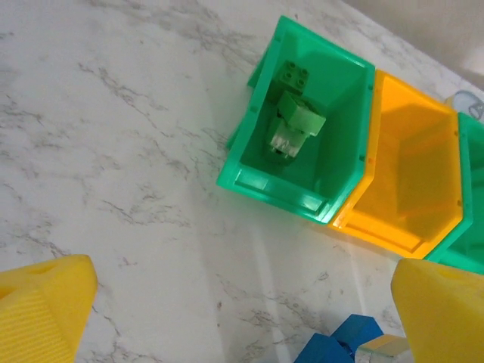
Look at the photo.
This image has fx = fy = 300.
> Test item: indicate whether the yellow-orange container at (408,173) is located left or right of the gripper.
right
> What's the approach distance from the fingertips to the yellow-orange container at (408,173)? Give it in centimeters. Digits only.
26.5
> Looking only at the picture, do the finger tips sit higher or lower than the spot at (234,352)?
higher
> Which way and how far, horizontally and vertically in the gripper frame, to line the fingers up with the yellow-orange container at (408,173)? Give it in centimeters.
20.8 right, then 10.4 down
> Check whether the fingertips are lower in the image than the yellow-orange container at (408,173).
yes
